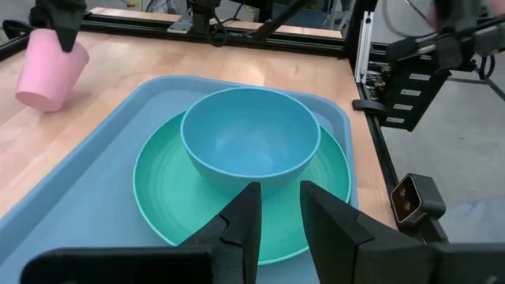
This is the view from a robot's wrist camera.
lateral delta fingertips to the plate seen at <158, 189>
No need to be exact. Left: 125 millimetres
Checking: how far is the plate seen at <158, 189> from my camera right now? No need to be exact. 301 millimetres
Along the tool's up/down axis, how far is the plate seen at <158, 189> from the gripper's pointing line? No need to be exact. Down: 97 millimetres
